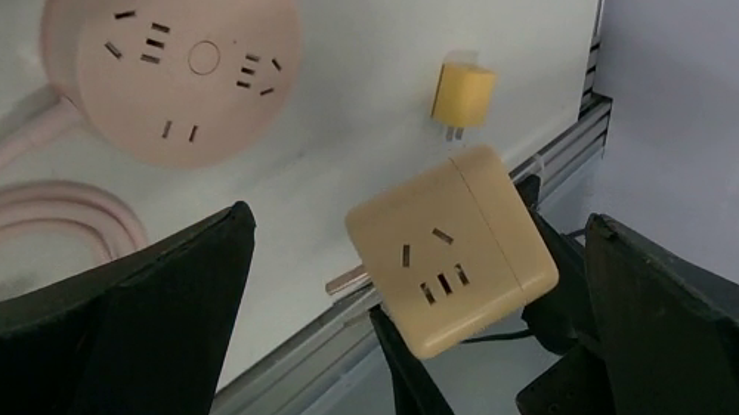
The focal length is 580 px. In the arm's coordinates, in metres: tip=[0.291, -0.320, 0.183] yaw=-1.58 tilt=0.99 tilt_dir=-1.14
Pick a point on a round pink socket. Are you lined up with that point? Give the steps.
Round pink socket: pixel (176, 62)
Going straight down, the gripper lands at: (134, 90)
Gap right in the picture ≈ 0.018 m
Gap up in the picture ≈ 0.006 m
Picture right, in the arm's axes = (cos(yaw), sin(yaw)) = (cos(-1.58), sin(-1.58)) = (-0.009, -1.000)
Picture up, in the arm's axes = (-sin(yaw), cos(yaw)) = (1.000, -0.009)
Move = gap right × picture right + gap up × picture up = 0.018 × (-0.009, -1.000) + 0.006 × (1.000, -0.009) = (0.006, -0.018) m
Target = tip + move = (0.291, -0.320) + (0.006, -0.018) = (0.297, -0.338) m
Distance to move = √(0.006² + (-0.018)²) = 0.019 m
Lined up (within 0.02 m)? 0.019 < 0.02, so yes
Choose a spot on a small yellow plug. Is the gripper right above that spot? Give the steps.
Small yellow plug: pixel (464, 96)
Going straight down, the gripper lands at: (134, 90)
Gap right in the picture ≈ 0.227 m
Gap up in the picture ≈ -0.083 m
Picture right, in the arm's axes = (cos(yaw), sin(yaw)) = (cos(-1.58), sin(-1.58)) = (-0.009, -1.000)
Picture up, in the arm's axes = (-sin(yaw), cos(yaw)) = (1.000, -0.009)
Move = gap right × picture right + gap up × picture up = 0.227 × (-0.009, -1.000) + (-0.083) × (1.000, -0.009) = (-0.085, -0.226) m
Target = tip + move = (0.291, -0.320) + (-0.085, -0.226) = (0.206, -0.546) m
Distance to move = √((-0.085)² + (-0.226)²) = 0.241 m
Lined up (within 0.02 m)? 0.241 ≥ 0.02, so no
